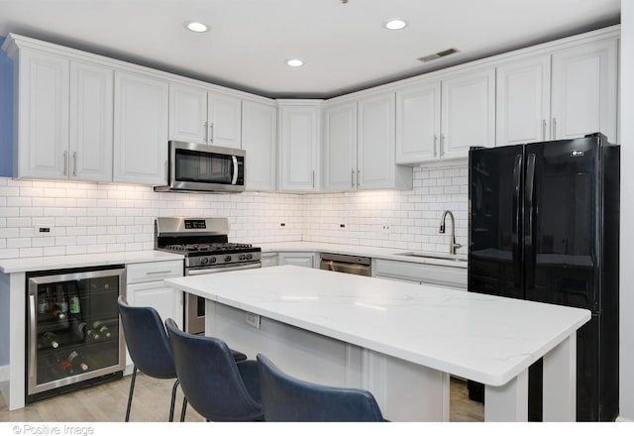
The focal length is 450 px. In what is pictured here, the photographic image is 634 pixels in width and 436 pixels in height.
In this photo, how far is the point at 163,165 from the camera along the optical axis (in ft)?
12.4

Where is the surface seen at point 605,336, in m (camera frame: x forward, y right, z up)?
(2.53, 1.64, -0.67)

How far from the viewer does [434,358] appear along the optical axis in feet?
3.82

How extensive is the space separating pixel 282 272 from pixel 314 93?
2680 millimetres

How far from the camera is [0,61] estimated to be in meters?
3.24

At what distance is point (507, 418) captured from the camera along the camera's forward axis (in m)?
1.27

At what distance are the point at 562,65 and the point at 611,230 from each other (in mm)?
1221

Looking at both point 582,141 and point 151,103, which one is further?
point 151,103

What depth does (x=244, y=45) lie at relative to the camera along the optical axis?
336cm

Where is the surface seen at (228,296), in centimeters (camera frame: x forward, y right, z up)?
(188, -37, -33)

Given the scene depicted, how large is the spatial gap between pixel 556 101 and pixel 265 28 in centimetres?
206

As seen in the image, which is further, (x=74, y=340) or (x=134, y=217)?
(x=134, y=217)

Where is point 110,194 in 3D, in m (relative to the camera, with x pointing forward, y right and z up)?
(3.74, -1.73, 0.20)

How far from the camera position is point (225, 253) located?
12.7 feet

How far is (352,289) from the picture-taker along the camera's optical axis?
6.78 feet

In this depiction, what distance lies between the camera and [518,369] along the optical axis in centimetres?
113

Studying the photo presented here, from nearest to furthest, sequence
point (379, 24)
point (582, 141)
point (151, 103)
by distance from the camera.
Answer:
point (582, 141), point (379, 24), point (151, 103)

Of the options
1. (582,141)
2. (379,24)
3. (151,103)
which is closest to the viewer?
(582,141)

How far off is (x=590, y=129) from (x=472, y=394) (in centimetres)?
189

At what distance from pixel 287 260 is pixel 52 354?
2.10 meters

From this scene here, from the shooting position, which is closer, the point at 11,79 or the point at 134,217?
the point at 11,79

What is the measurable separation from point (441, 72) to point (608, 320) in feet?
7.27

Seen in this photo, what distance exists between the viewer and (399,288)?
83.0 inches
